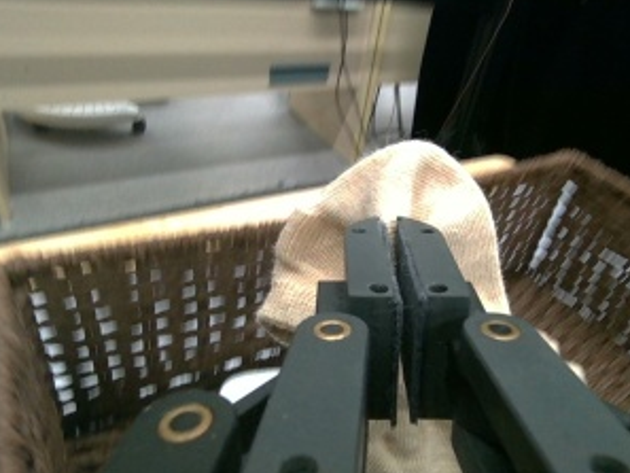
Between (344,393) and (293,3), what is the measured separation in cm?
149.4

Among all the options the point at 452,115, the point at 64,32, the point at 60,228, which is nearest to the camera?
the point at 64,32

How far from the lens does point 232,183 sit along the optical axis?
1.641 meters

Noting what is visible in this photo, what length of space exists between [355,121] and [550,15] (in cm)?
73.5

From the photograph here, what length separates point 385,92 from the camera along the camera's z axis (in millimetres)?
1817

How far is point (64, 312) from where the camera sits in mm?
215

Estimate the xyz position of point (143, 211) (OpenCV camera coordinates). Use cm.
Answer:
(-53.2, -7.9, 146.3)

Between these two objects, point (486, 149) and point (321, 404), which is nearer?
point (321, 404)

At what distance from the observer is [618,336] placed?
0.337 m

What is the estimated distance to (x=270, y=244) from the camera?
250 mm

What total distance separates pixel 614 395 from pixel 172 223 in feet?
1.235

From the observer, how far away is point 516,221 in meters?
0.357

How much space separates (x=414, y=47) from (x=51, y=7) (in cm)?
114.0

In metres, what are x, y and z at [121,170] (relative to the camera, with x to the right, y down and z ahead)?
(-0.667, -0.229, 1.634)

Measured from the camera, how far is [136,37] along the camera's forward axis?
4.081 feet

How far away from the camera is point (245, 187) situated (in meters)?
1.633

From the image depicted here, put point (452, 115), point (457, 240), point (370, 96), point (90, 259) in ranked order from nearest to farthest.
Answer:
point (457, 240) → point (90, 259) → point (452, 115) → point (370, 96)

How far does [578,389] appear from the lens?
0.185 ft

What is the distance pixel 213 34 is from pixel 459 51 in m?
0.772

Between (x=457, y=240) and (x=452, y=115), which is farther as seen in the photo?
(x=452, y=115)

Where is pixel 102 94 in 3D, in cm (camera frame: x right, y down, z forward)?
(-58.2, -39.1, 129.3)

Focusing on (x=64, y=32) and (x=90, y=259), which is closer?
(x=90, y=259)

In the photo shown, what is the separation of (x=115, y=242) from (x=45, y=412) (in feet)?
0.243
